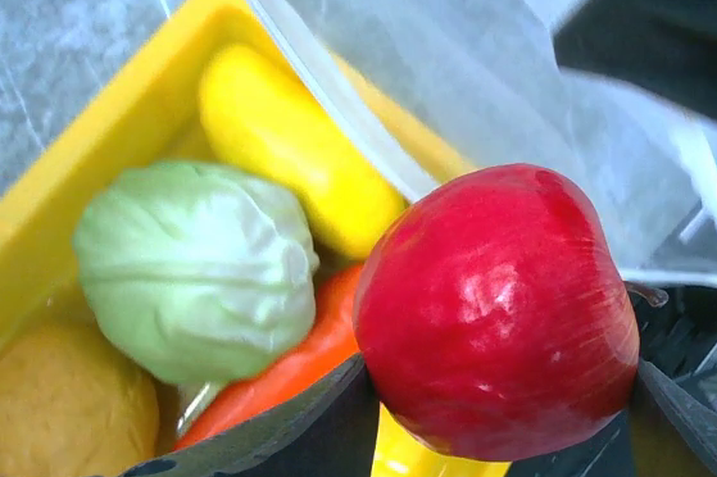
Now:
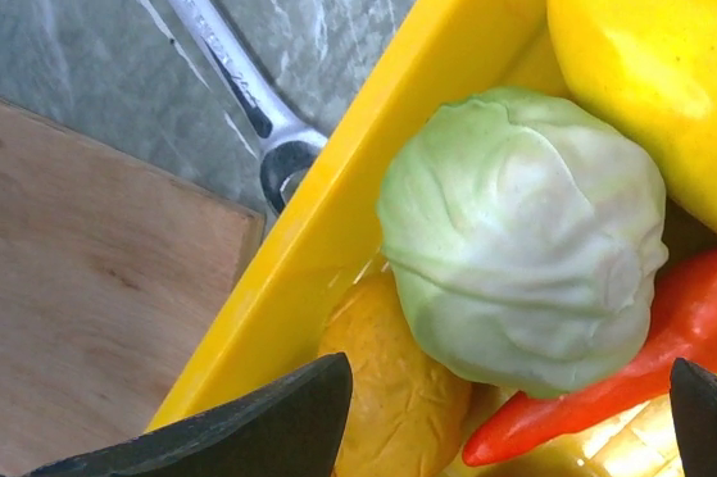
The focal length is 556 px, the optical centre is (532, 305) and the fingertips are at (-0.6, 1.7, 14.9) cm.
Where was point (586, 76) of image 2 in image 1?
[240, 154]
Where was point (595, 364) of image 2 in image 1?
[285, 331]
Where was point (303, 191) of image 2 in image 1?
out of view
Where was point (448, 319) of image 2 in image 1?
[174, 304]
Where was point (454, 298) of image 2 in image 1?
[179, 286]
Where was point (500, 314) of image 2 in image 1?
[218, 292]
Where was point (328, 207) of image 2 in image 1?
[3, 253]
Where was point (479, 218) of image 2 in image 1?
[194, 229]
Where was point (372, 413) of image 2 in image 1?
[69, 439]
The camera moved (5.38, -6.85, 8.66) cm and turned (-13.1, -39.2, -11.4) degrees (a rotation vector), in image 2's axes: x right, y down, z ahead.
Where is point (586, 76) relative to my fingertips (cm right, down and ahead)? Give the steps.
In image 1: (240, 154)
Lens distortion: small
Corrected for the turn = (240, 154) rotated by (13.1, 39.2, 11.4) degrees = (686, 4)
Parallax in x = 686 - 586 = 100 px
Pixels from centre = 686 - 532 = 154 px
Depth = (focal length * move right - pixels from centre * move ahead) / parallax = (556 * 5.38 - 154 * 8.66) / 100 = (2991.28 - 1333.64) / 100 = 1657.64 / 100 = 16.6 cm
Right of the camera = (x - centre x) * depth / focal length = (586 - 532) * 16.6 / 556 = 1.6 cm
Down from the camera = (y - centre y) * depth / focal length = (76 - 305) * 16.6 / 556 = -6.8 cm
From the fingertips = (right, down, depth) - fingertips = (1.6, -6.8, 16.6) - (-0.6, 1.7, 14.9) = (2.2, -8.5, 1.7) cm
Between the fingers? no
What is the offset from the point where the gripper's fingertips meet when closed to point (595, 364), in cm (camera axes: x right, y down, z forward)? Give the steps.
In image 1: (285, 331)
Lens distortion: small
Corrected for the turn = (285, 331) rotated by (13.1, 39.2, 11.4) degrees = (695, 191)
Parallax in y = 191 - 364 = -173 px
Pixels from centre = 191 - 305 = -114 px
Depth = (focal length * move down - pixels from centre * move ahead) / parallax = (556 * (-6.85) - (-114) * 8.66) / (-173) = (-3808.6 - (-987.24)) / (-173) = -2821.36 / (-173) = 16.3 cm
Right of the camera = (x - centre x) * depth / focal length = (595 - 532) * 16.3 / 556 = 1.8 cm
Down from the camera = (y - centre y) * depth / focal length = (364 - 305) * 16.3 / 556 = 1.7 cm
From the fingertips = (right, down, depth) - fingertips = (1.8, 1.7, 16.3) - (-0.6, 1.7, 14.9) = (2.4, 0.0, 1.4) cm
Between the fingers? maybe
